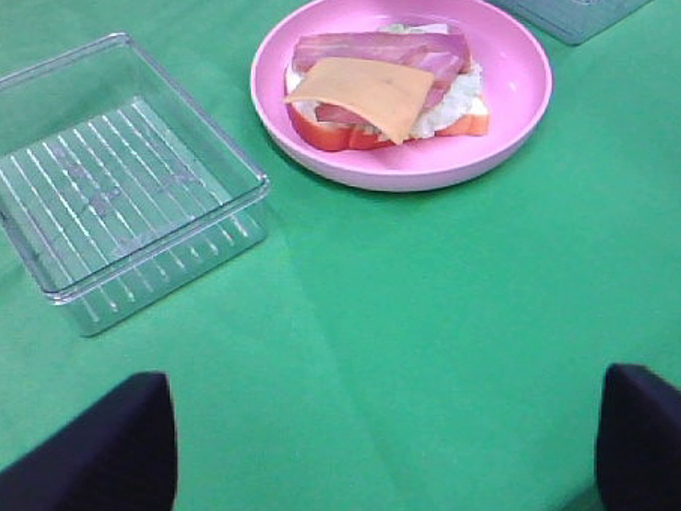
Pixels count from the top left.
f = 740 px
Q1. Tell me the distance from the camera to the spot at 490,93.
A1. Roughly 20.8 inches

Q2. Tell me the distance from the camera to the spot at 274,510.
A2. Roughly 14.3 inches

Q3. Tell me the distance from the camera to the spot at 394,193.
A3. Roughly 19.1 inches

Q4. Tell me the distance from the camera to the spot at 487,408.
A4. Roughly 15.3 inches

Q5. Tell me the distance from the camera to the spot at 484,89.
A5. Roughly 20.9 inches

Q6. Tell me the distance from the camera to the spot at 448,390.
A6. Roughly 15.6 inches

Q7. depth from camera for the spot at 432,229
A7. Roughly 18.3 inches

Q8. Length of the straight line joining the spot at 487,408 and the spot at 432,229?
A8. Roughly 4.9 inches

